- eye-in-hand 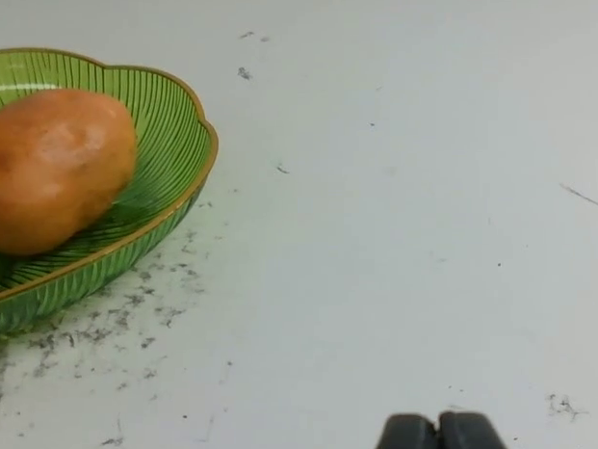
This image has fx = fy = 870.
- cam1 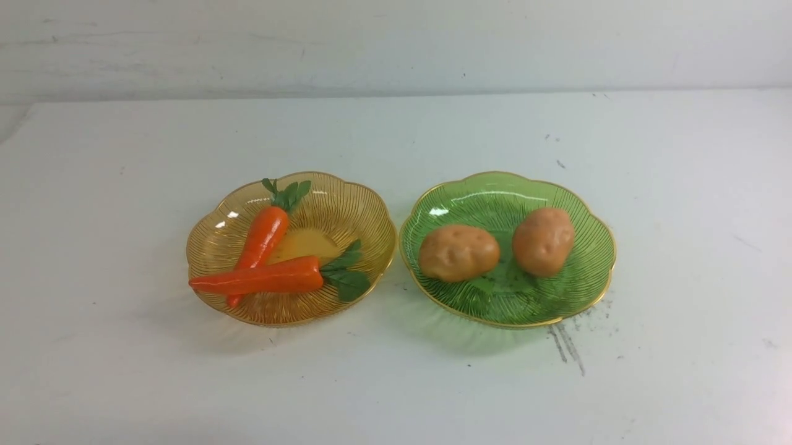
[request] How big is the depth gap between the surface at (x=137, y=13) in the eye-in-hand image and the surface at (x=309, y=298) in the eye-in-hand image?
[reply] Looks like 30.2 cm.
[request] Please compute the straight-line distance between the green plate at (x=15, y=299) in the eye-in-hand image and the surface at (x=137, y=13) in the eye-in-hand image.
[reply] About 39.6 cm, straight-line.
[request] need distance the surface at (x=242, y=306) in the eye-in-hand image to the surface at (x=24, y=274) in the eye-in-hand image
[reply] roughly 10.2 cm
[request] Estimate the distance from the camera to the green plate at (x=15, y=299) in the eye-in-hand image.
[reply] I'd estimate 33.5 cm.
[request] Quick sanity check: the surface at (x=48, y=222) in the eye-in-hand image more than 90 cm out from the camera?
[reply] No
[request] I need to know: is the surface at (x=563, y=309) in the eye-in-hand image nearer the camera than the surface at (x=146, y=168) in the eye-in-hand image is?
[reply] Yes
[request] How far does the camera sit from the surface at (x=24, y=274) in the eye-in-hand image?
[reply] Roughly 41.0 cm.
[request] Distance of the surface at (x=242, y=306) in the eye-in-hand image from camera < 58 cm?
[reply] Yes
